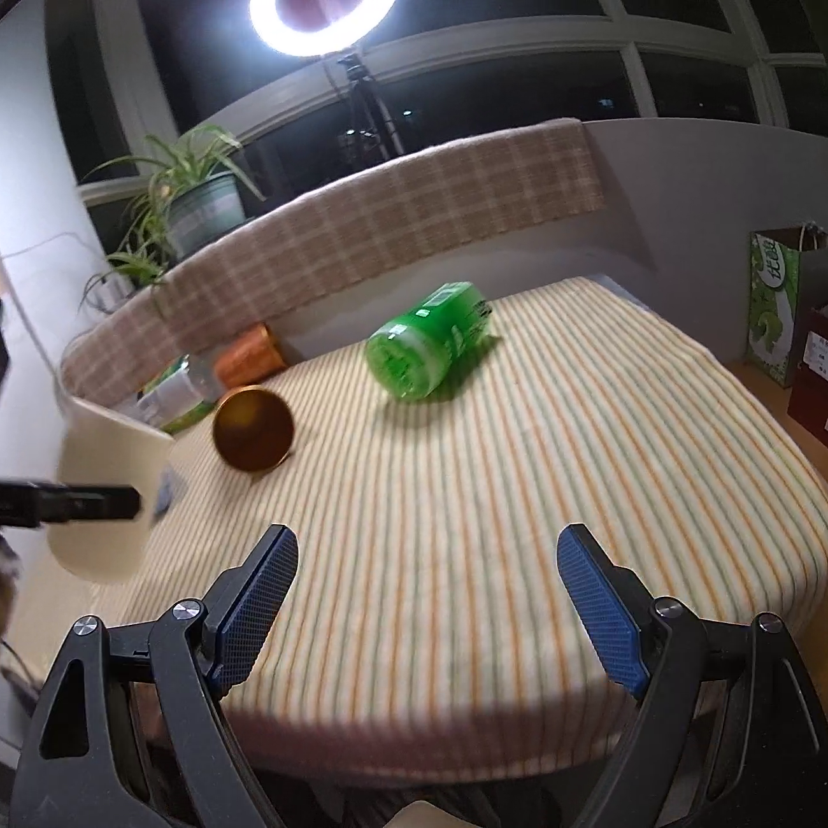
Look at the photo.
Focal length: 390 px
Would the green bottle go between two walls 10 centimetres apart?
Yes

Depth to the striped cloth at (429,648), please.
About 15.6 centimetres

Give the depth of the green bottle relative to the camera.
About 28.4 centimetres

